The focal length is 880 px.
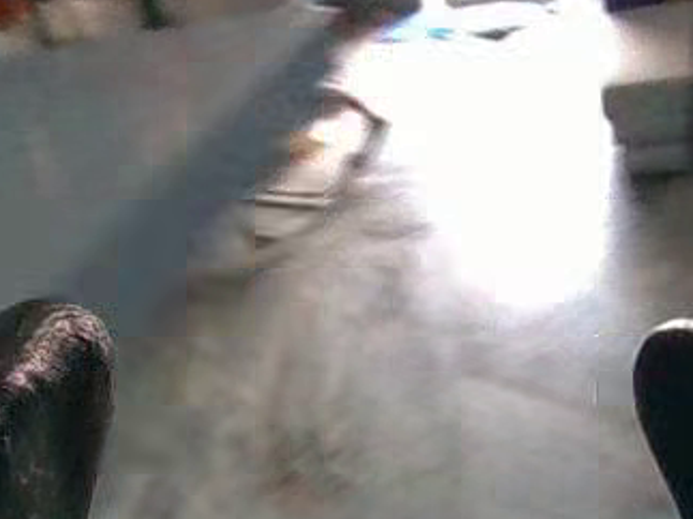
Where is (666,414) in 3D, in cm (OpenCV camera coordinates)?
(3.6, 1.8, 9.8)

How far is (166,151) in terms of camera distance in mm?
341

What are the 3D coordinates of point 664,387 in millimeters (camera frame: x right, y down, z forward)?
(36, 15, 99)

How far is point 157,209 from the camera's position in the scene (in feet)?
1.044

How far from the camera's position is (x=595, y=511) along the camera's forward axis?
1.016m

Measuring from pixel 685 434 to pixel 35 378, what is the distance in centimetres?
6.7

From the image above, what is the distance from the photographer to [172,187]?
329 mm

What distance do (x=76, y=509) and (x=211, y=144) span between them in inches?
11.21

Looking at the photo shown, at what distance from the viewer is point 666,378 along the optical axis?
99 mm

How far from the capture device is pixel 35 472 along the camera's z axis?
0.074 meters

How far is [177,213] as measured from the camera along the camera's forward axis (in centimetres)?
33.3

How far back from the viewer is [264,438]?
4.090 feet

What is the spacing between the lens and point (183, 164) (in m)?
0.339

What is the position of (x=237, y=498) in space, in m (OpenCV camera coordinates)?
(-0.148, 0.322, 1.144)
